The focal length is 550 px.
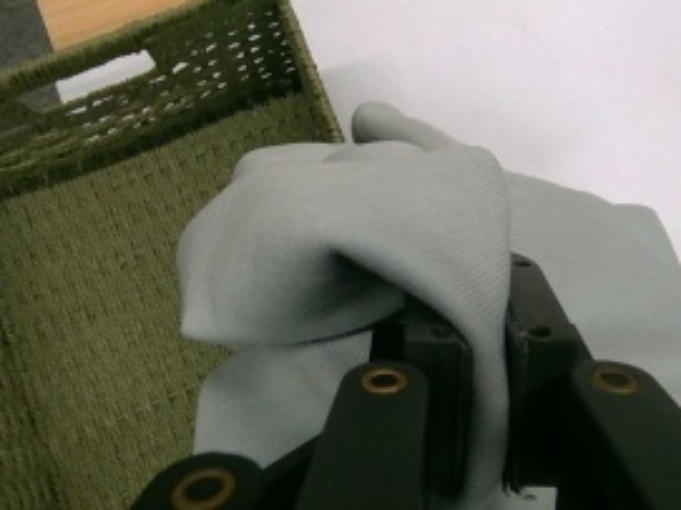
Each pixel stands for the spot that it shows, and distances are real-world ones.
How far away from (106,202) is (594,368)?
1.320ft

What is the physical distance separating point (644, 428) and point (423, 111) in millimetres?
385

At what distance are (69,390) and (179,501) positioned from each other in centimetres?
38.2

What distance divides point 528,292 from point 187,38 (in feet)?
1.01

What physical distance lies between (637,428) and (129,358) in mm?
385

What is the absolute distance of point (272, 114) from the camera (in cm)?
41.9

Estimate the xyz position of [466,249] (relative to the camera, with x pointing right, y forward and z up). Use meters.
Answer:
(0.021, 0.088, 0.001)

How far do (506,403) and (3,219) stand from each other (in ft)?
1.41

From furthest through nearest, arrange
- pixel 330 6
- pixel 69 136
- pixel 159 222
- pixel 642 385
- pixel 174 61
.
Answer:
pixel 330 6 > pixel 159 222 > pixel 69 136 > pixel 174 61 > pixel 642 385

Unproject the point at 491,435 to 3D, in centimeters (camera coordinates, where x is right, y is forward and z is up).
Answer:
(2.3, 8.1, -2.8)

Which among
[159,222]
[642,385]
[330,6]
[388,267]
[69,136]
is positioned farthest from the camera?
[330,6]

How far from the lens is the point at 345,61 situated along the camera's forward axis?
1.410ft

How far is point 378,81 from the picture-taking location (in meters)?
0.42

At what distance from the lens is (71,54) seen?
1.063ft

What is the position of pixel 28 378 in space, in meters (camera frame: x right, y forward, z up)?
(-0.210, 0.399, -0.084)

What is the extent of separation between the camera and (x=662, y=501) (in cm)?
4.8

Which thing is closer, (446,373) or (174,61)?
(446,373)

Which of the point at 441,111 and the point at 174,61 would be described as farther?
the point at 441,111

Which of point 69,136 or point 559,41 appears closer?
point 69,136

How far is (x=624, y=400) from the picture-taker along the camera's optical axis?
0.06 meters

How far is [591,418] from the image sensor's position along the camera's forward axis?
0.06 m

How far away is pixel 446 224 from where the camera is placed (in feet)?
0.29

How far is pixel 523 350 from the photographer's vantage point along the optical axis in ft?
0.25
